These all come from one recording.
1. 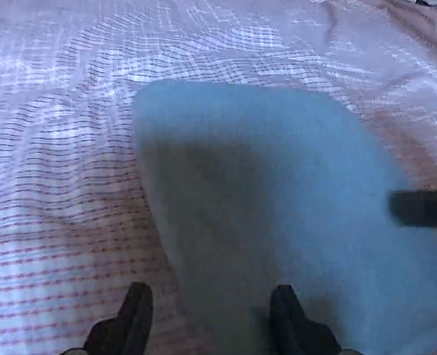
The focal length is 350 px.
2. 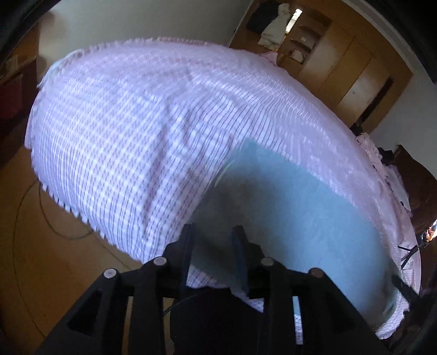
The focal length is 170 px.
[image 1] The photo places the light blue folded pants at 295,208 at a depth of 16 centimetres.
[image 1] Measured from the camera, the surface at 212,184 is 16 centimetres away.
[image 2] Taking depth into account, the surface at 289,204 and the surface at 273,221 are 3 centimetres apart.
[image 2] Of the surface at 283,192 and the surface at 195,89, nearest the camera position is the surface at 283,192.
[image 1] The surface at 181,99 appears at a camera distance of 20 centimetres.
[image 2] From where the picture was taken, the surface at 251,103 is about 27 centimetres away.
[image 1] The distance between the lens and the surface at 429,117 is 37 centimetres.
